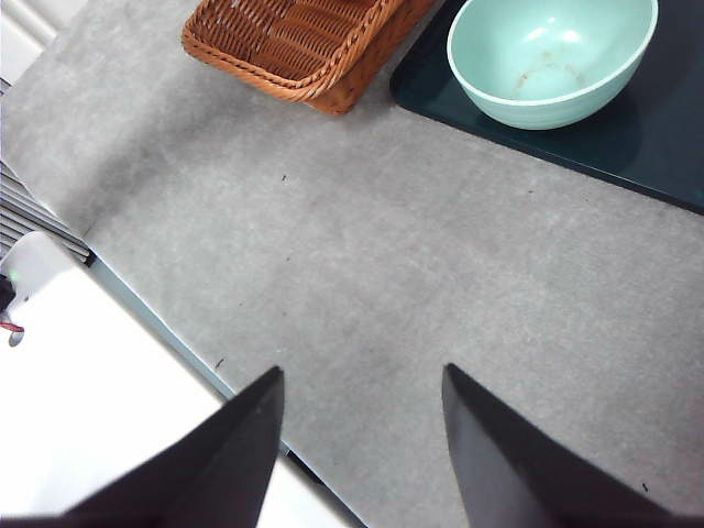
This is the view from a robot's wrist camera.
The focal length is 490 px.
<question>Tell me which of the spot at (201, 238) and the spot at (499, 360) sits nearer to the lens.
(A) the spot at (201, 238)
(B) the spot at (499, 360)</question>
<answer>B</answer>
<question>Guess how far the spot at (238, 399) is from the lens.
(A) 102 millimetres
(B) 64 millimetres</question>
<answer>A</answer>
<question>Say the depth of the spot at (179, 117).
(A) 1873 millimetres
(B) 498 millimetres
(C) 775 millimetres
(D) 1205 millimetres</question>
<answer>B</answer>
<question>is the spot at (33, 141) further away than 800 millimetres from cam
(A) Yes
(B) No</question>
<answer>B</answer>
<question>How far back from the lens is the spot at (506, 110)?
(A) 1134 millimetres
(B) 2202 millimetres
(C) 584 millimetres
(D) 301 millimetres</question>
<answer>D</answer>
